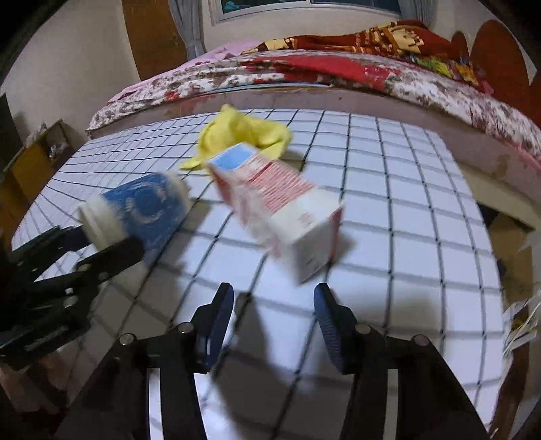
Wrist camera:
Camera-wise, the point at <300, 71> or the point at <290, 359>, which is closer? The point at <290, 359>
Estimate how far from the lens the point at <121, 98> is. 20.4 inches
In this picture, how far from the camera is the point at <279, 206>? 4.5 inches
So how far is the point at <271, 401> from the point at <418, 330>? 3.9 inches
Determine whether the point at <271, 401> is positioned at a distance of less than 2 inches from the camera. Nope
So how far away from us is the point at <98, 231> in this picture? 3.8 inches
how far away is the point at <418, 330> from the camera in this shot 3.8 inches
